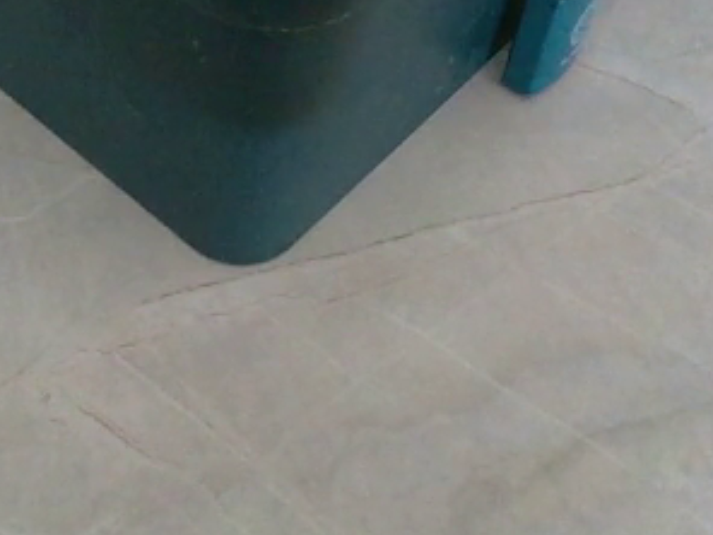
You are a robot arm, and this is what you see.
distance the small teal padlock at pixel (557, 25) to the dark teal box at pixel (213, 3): 9.0 cm.
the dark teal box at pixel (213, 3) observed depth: 11.0 cm.
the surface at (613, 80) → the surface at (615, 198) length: 3.1 cm.
